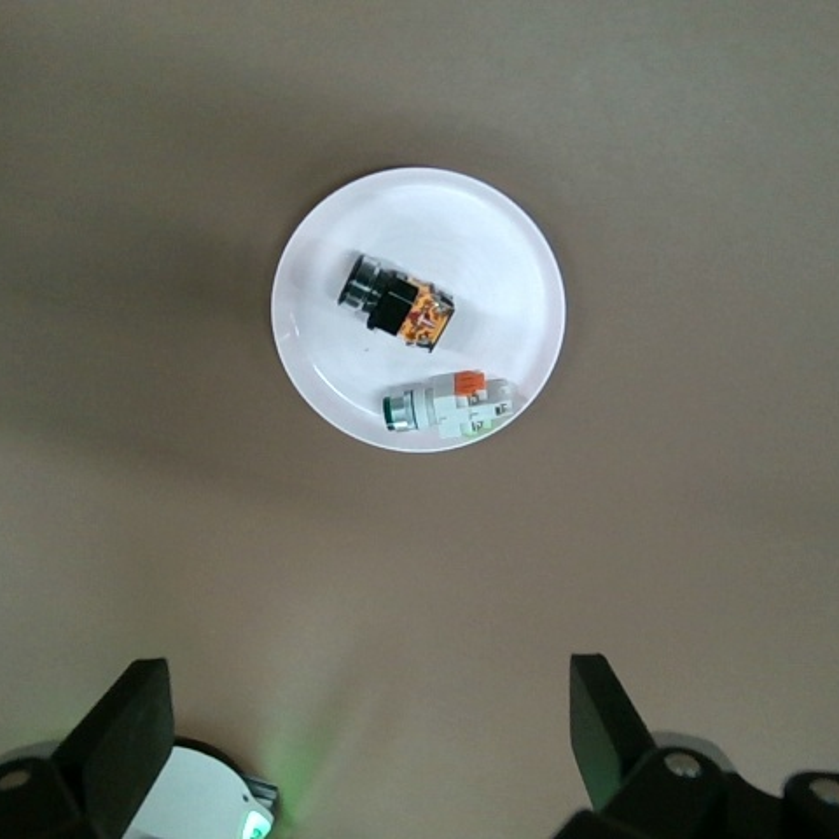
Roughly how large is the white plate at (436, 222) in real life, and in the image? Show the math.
Actual span ≈ 18.3 cm
Edge pixels: (273, 310), (563, 310)
Span in pixels = 563 - 273 = 290 px
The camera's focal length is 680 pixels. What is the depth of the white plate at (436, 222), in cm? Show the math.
Distance from the camera = focal length * actual span / span in pixels = 680 * 18.3 / 290 = 42.9 cm
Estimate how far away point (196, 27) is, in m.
0.375
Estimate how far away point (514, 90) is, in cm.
38.2
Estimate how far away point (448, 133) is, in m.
0.394
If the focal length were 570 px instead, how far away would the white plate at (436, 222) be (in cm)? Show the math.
Distance from the camera = focal length * actual span / span in pixels = 570 * 18.3 / 290 = 36.0 cm
